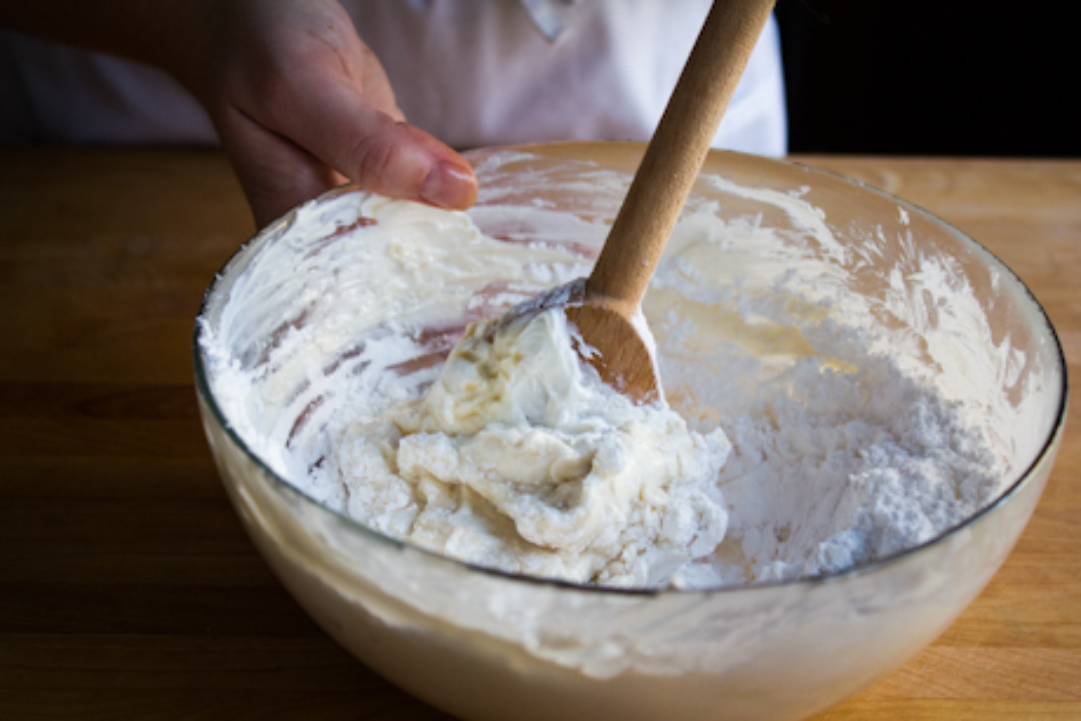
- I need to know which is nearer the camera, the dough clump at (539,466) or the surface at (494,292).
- The dough clump at (539,466).
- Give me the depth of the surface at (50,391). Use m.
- The surface at (50,391) sits about 0.419 m away.
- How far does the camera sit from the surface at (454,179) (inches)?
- About 15.5 in from the camera.
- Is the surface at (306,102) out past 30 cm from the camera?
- yes
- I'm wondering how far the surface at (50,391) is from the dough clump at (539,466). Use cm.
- roughly 17.3 cm
